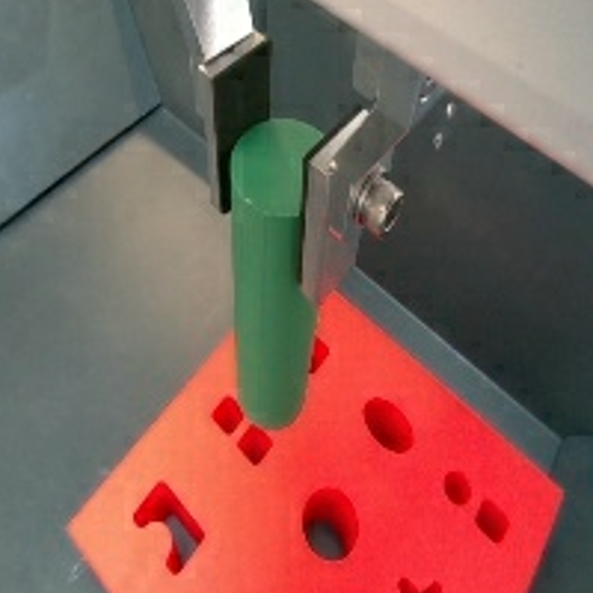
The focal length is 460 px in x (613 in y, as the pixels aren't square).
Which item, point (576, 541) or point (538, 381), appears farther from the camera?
point (538, 381)

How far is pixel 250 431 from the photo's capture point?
318mm

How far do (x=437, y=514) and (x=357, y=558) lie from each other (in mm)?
58

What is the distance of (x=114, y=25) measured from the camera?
0.515 m

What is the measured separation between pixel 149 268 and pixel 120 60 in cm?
21.0

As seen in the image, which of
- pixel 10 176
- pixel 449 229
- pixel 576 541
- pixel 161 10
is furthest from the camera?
pixel 161 10

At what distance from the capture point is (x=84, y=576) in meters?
0.305

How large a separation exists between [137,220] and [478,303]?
0.324 metres

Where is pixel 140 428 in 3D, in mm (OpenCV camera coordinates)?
(-125, 80, 359)

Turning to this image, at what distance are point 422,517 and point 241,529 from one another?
0.116m

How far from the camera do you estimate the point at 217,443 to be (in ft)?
1.010

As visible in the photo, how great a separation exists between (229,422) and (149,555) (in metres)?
0.091

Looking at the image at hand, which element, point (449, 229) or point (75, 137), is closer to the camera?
point (449, 229)

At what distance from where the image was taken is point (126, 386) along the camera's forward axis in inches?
14.78

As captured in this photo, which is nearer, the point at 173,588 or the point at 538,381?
the point at 173,588

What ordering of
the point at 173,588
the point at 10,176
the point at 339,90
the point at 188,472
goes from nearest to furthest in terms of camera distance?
the point at 173,588
the point at 188,472
the point at 339,90
the point at 10,176

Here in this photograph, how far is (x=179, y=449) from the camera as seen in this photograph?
0.993ft

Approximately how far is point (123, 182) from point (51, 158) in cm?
7.6

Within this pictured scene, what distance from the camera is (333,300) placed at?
1.221 feet

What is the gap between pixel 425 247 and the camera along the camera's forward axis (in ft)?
1.302

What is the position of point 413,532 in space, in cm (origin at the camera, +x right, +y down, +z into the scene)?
(7.3, 11.2, 29.4)

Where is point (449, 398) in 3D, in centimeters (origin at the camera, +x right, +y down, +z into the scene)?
(10.9, 5.6, 34.1)

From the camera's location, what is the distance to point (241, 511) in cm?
28.8
